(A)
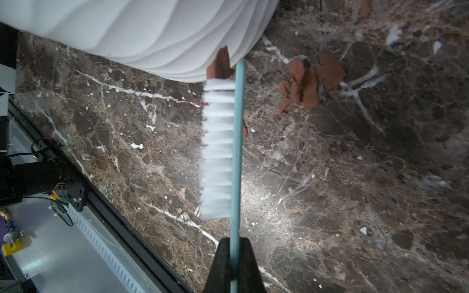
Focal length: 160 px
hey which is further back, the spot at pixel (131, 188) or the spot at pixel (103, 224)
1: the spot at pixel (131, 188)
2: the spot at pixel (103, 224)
2
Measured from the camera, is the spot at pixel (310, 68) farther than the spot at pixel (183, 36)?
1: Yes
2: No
1
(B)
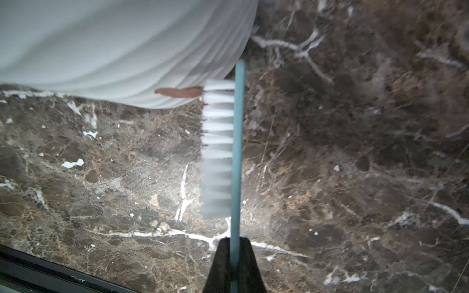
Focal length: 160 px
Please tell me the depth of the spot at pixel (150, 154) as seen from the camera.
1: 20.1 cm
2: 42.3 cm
1
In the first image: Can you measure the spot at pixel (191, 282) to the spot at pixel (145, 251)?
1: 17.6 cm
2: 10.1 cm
2
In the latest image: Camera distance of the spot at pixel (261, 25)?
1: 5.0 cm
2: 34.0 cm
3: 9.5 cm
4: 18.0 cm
4
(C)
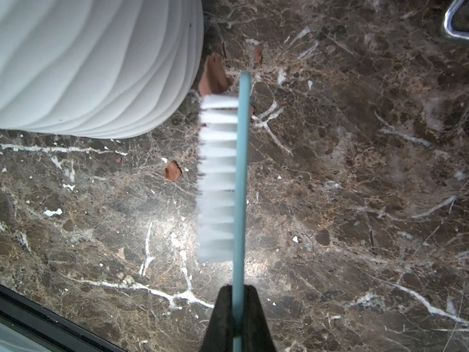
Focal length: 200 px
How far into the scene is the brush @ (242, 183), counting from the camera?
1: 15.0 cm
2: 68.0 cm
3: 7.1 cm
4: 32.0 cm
3
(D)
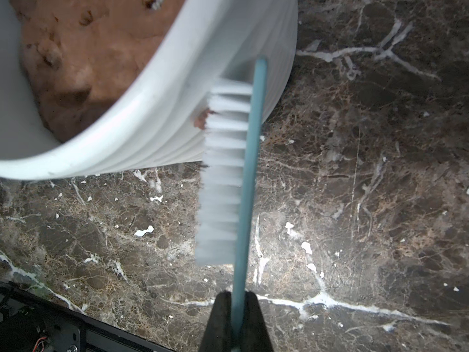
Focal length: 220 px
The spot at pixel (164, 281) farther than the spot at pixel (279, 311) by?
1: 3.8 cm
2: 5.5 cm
1
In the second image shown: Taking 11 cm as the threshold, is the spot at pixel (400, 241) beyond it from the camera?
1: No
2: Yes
2
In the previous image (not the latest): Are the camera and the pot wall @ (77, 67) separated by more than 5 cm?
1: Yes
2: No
1
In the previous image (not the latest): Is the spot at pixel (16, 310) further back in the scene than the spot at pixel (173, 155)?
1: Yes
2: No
1
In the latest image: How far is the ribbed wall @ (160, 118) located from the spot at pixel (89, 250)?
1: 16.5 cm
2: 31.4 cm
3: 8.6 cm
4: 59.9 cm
2
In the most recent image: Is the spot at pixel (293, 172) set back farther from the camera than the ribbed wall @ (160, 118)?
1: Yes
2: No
1
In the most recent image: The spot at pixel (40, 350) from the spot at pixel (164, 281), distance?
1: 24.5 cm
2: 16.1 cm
1
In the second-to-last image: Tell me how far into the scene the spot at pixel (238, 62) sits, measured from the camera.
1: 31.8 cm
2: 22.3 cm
2
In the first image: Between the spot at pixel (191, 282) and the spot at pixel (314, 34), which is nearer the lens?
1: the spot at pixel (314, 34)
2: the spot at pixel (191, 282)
1
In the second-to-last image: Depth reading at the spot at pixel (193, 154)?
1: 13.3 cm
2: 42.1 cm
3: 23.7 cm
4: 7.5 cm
3
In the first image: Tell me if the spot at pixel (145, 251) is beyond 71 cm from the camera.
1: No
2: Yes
1
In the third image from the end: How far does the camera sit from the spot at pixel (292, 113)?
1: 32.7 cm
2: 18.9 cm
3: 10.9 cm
2
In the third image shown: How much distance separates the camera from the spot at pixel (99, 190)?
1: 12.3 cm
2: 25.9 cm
2
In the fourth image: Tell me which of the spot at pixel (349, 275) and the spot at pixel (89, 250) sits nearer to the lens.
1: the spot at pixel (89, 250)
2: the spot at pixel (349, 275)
2
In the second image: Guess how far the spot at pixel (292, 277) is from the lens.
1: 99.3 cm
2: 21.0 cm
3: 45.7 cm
2
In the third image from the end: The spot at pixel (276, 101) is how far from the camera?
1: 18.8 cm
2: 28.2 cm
1
